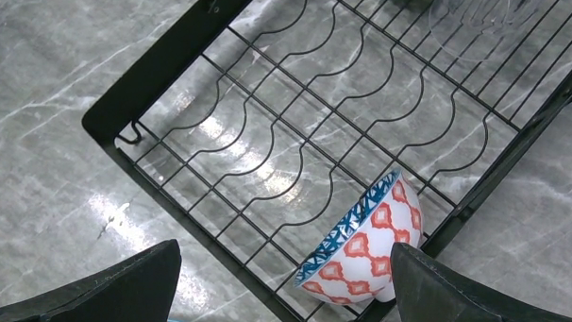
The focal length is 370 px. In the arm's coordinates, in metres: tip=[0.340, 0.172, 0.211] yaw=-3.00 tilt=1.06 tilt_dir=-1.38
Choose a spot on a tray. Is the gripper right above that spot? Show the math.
Tray: at (285, 93)
Going straight down, the gripper lands at: (310, 263)
Offset right in the picture: about -0.026 m
Offset up in the picture: about 0.167 m
Picture right, in the arm's axes = (cos(yaw), sin(yaw)) = (cos(-3.00), sin(-3.00)) = (-0.990, -0.141)
Picture up, in the arm's axes = (-sin(yaw), cos(yaw)) = (0.141, -0.990)
Move = offset right * picture right + offset up * picture up = -0.026 * (-0.990, -0.141) + 0.167 * (0.141, -0.990) = (0.049, -0.162) m
Target = tip + move = (0.340, 0.172) + (0.049, -0.162) = (0.389, 0.010) m
Distance to move = sqrt(0.049^2 + (-0.162)^2) = 0.169 m
Lined up (within 0.02 m)? 0.169 >= 0.02, so no
